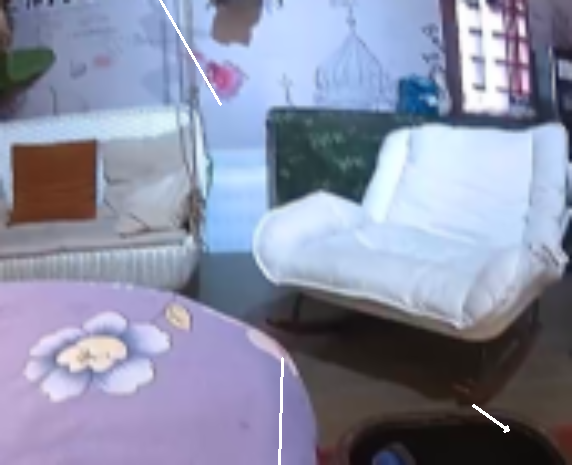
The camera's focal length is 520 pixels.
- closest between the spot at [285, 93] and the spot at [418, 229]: the spot at [418, 229]
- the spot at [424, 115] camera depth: 245 cm
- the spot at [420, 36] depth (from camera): 265 cm
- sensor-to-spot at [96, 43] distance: 251 cm
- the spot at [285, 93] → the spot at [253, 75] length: 18 cm
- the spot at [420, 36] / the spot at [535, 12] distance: 78 cm
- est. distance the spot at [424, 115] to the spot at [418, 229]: 93 cm
